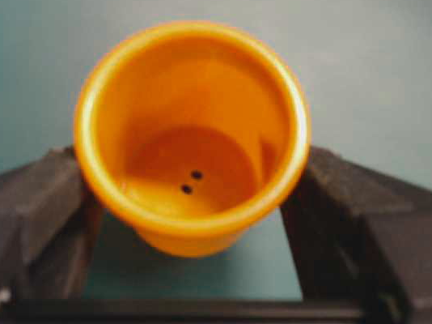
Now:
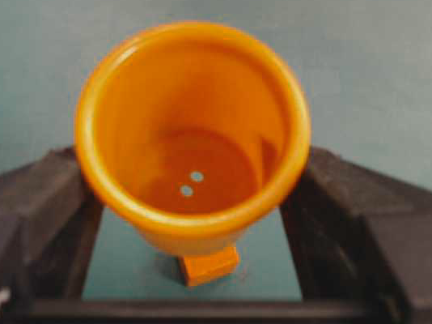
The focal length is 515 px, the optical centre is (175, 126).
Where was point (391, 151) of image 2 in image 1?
out of view
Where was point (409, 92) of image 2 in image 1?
out of view
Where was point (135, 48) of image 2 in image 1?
moved
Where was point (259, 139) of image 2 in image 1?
moved
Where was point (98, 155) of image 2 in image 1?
moved
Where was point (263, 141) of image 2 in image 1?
moved
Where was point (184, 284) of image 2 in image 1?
out of view
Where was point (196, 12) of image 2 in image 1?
out of view
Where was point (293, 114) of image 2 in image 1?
moved
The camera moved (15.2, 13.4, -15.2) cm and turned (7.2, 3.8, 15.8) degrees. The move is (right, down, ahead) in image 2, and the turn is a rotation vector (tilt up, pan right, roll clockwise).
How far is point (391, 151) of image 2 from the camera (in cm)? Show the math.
Match in image 1: out of view, so can't triangulate
Depth by eye ≈ 29.1 cm
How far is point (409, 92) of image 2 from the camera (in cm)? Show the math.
Match in image 1: out of view, so can't triangulate
Depth by eye ≈ 31.0 cm
